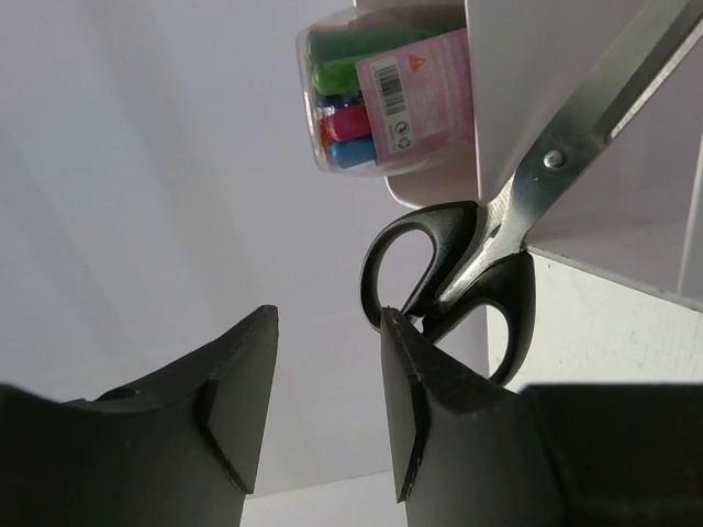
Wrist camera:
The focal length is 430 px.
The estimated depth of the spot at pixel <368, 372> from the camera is 68 cm.
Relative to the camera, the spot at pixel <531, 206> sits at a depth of 11 cm.
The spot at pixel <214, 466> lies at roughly 9 cm from the camera.
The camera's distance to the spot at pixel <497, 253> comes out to 12 cm.
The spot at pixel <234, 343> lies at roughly 11 cm from the camera.
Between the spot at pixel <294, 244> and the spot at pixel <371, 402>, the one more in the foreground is the spot at pixel <294, 244>.
